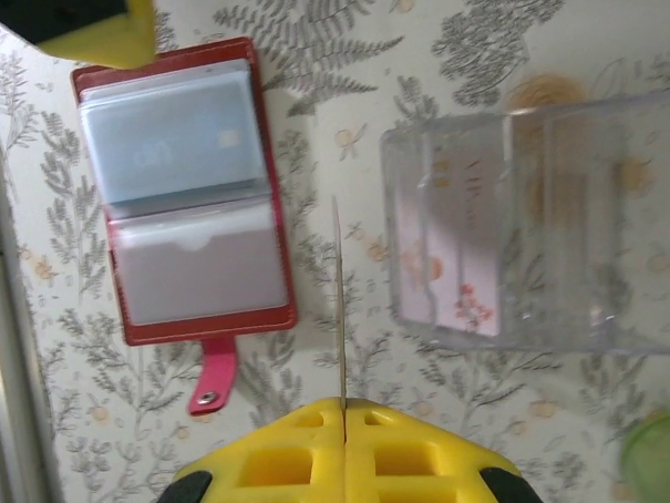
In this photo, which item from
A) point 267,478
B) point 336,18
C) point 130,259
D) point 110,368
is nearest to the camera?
point 267,478

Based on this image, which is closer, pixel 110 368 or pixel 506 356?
pixel 506 356

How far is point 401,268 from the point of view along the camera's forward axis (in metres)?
0.230

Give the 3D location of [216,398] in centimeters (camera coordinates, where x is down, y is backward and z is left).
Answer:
(7.8, -22.8, 6.3)

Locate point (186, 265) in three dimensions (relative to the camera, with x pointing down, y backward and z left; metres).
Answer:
(0.008, -0.243, 0.083)

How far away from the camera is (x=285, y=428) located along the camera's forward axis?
0.076 m

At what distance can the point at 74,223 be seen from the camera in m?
0.256

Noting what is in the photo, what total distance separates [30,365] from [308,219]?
20.4 centimetres

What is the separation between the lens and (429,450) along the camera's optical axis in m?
0.069

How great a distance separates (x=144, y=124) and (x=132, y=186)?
34mm

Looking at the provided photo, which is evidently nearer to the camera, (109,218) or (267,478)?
(267,478)

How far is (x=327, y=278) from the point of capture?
0.804 ft

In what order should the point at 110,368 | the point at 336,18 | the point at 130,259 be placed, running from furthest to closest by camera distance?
1. the point at 110,368
2. the point at 130,259
3. the point at 336,18

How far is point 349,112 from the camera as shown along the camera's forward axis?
0.756ft

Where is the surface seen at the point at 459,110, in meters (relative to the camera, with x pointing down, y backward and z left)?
(-0.073, -0.224, -0.065)

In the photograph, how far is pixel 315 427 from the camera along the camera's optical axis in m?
0.078

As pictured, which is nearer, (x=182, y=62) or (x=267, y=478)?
(x=267, y=478)

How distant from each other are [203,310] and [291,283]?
0.053m

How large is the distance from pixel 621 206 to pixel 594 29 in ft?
0.295

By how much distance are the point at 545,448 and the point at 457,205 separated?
157 mm

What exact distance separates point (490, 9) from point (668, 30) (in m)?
0.086

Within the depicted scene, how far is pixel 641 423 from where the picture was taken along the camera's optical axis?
0.238 m

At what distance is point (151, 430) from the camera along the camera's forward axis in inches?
10.71
